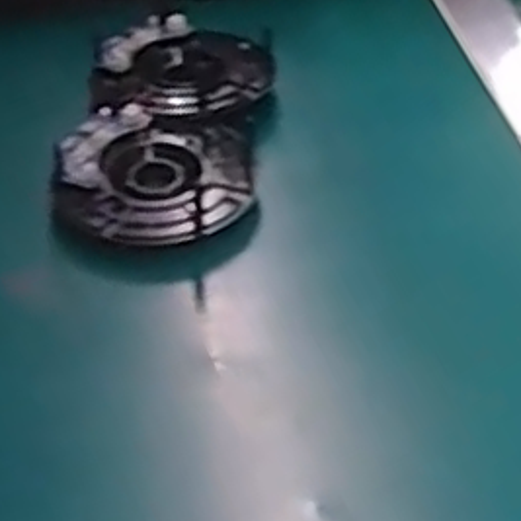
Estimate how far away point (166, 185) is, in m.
0.554
